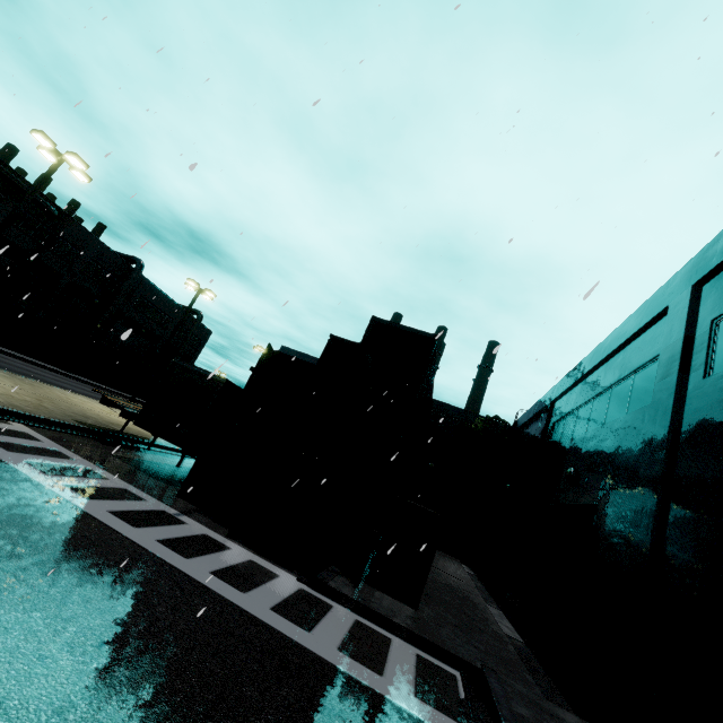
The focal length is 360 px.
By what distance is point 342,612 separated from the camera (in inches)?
314

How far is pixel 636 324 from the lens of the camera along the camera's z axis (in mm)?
11547

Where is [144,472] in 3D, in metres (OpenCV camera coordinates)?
(-7.58, 3.88, 12.60)

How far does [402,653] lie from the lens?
7.25 m

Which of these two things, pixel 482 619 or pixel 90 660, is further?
pixel 482 619

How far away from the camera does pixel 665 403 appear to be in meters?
8.39

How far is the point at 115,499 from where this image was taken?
8734mm

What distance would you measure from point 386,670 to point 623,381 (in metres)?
11.0

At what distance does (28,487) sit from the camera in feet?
23.9

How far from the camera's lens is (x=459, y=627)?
9.75 m

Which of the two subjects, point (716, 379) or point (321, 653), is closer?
point (321, 653)

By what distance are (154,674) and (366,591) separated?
639cm

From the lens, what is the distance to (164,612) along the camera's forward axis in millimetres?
5145

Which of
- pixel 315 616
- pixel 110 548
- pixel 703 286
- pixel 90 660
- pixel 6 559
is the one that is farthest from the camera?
pixel 703 286

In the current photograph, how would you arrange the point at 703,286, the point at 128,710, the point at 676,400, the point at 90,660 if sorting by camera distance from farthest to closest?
1. the point at 703,286
2. the point at 676,400
3. the point at 90,660
4. the point at 128,710

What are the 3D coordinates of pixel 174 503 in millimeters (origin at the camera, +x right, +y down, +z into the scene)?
(-5495, 4167, 10625)

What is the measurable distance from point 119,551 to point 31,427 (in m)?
8.87

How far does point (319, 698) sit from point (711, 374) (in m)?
9.47

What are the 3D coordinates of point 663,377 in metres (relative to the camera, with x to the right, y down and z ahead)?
(7.41, 0.40, 8.87)

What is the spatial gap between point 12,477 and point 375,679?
26.4 feet

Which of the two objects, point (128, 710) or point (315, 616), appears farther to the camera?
point (315, 616)

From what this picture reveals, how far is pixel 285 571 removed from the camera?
8992mm

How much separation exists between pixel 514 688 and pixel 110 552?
8093 millimetres
